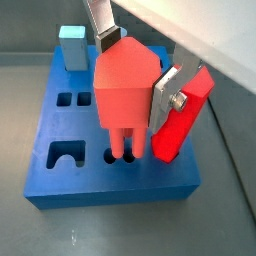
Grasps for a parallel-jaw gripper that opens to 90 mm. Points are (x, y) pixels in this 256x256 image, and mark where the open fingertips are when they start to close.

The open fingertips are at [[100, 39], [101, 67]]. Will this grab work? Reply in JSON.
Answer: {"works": false, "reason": "misses"}

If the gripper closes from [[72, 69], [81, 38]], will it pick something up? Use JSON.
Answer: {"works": true}

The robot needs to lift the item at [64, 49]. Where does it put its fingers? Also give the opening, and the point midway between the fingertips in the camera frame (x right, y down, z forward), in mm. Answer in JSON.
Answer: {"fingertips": [[53, 53], [97, 51]], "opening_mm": 76, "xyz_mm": [-88, -102, 279]}

